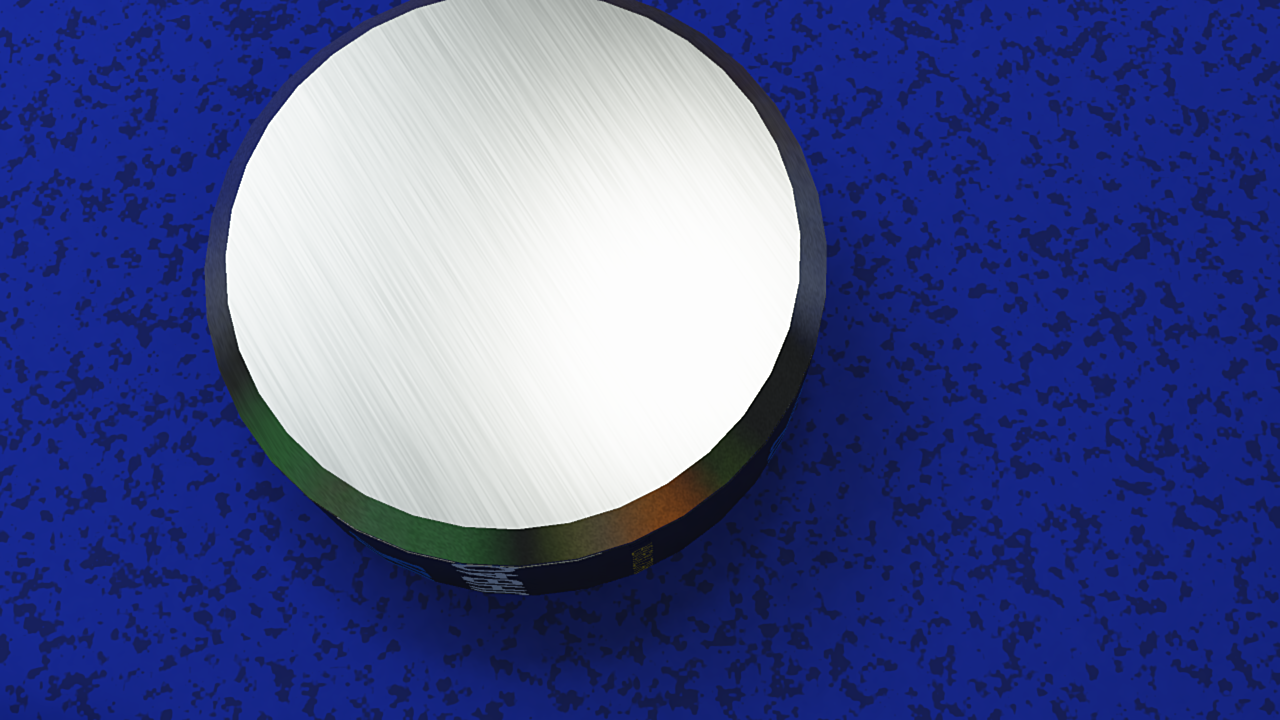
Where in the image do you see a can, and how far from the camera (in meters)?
(518, 287), 0.205 meters

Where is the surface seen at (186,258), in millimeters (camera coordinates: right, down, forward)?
(-72, -16, 244)

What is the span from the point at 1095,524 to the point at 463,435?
0.097 m

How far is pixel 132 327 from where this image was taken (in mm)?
241

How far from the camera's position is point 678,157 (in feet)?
0.690

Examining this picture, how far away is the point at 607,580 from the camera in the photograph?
22.2 cm

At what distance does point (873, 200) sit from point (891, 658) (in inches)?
2.83

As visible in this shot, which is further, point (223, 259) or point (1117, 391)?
point (1117, 391)

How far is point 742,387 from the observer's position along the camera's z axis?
20.1 centimetres

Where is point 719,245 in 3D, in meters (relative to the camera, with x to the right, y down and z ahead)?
(0.011, -0.015, 0.206)

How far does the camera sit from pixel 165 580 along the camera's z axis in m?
0.230

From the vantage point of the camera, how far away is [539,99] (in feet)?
0.699

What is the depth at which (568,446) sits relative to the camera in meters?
0.199

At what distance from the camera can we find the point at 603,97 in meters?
0.213

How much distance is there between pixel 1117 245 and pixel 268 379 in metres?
0.132

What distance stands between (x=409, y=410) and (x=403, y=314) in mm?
13

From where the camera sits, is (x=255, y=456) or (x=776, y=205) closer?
(x=776, y=205)

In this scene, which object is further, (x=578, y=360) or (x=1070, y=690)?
(x=1070, y=690)
